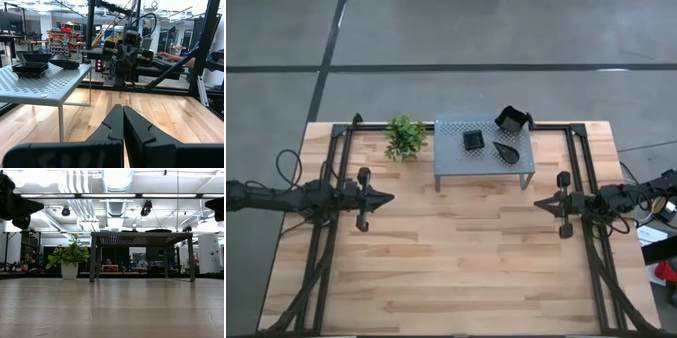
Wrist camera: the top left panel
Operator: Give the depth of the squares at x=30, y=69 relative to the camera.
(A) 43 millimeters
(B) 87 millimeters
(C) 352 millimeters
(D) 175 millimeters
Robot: C
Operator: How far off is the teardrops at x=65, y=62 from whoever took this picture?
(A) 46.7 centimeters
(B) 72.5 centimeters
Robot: A
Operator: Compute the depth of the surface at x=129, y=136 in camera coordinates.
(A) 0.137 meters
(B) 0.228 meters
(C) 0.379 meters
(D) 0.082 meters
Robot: D
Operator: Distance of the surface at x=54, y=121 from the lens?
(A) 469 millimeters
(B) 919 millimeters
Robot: A
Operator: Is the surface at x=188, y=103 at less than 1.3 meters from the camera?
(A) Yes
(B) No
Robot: A
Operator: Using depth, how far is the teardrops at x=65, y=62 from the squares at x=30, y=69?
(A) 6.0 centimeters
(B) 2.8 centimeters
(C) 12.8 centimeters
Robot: C
